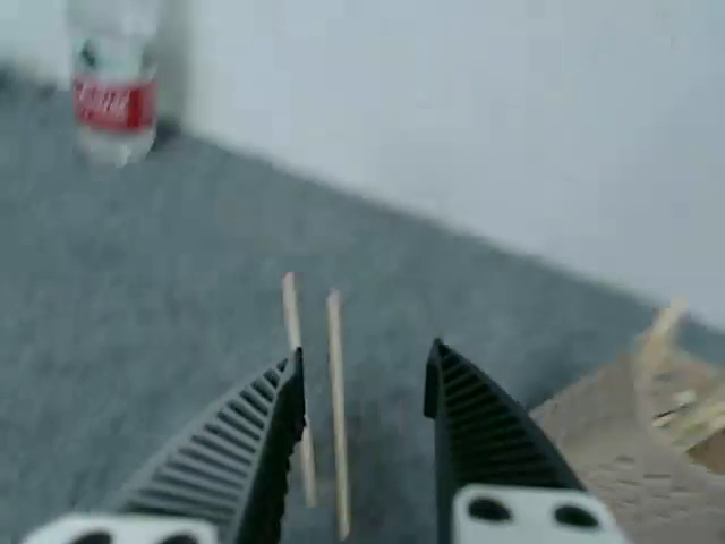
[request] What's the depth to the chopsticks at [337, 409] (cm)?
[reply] 36.2 centimetres
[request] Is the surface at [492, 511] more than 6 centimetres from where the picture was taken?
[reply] Yes
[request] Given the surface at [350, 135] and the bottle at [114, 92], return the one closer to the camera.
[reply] The bottle at [114, 92]
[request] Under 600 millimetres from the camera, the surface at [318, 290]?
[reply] Yes
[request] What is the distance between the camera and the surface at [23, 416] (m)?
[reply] 0.321 metres
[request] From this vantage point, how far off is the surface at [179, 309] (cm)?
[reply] 39.0 centimetres
